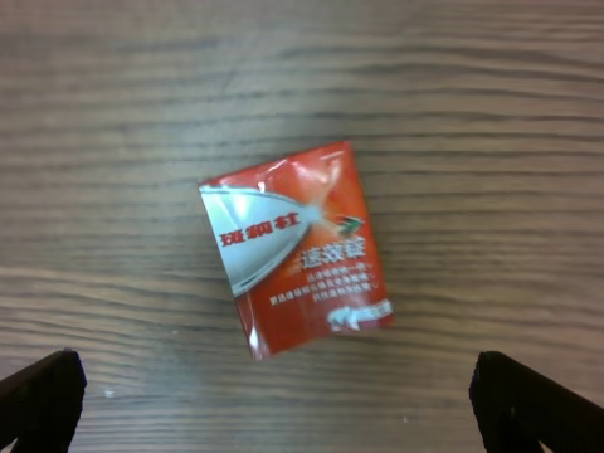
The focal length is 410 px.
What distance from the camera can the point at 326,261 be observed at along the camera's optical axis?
0.622 feet

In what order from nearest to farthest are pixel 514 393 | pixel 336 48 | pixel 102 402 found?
pixel 514 393, pixel 336 48, pixel 102 402

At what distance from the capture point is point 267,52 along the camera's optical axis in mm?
200

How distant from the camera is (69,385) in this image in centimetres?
8.7

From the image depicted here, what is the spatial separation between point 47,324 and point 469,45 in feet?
0.874

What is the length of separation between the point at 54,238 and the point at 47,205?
1.8 centimetres

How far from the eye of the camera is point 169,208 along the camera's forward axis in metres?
0.210

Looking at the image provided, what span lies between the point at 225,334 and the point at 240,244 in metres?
0.066

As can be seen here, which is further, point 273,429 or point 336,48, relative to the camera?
point 273,429

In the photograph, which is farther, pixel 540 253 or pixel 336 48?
pixel 540 253

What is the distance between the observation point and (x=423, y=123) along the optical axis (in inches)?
8.36

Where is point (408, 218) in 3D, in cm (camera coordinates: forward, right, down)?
(22.0, 5.6, -0.4)

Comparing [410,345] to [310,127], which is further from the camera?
[410,345]

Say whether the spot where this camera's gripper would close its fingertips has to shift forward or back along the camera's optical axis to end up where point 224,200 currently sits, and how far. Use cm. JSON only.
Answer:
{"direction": "forward", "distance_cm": 8.6}

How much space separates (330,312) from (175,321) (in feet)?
0.288

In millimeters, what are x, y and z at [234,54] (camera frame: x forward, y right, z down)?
(199, -33, -85)

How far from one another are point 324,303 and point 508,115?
0.443 feet

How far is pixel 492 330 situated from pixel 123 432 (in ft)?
0.719

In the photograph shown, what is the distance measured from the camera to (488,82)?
0.211 m

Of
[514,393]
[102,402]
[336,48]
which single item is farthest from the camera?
[102,402]

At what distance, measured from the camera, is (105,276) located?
0.213 meters

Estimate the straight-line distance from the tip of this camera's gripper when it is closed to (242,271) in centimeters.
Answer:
9.6

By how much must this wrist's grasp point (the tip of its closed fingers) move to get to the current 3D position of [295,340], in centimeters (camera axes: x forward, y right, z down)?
(10.1, 0.4, 2.0)

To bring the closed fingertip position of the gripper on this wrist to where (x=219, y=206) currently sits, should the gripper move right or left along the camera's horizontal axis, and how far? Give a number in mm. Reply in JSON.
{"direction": "left", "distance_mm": 30}

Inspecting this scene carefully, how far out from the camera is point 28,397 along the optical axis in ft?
0.235

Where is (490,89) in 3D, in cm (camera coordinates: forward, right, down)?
(21.2, 9.5, -6.9)

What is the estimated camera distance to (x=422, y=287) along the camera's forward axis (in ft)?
0.749
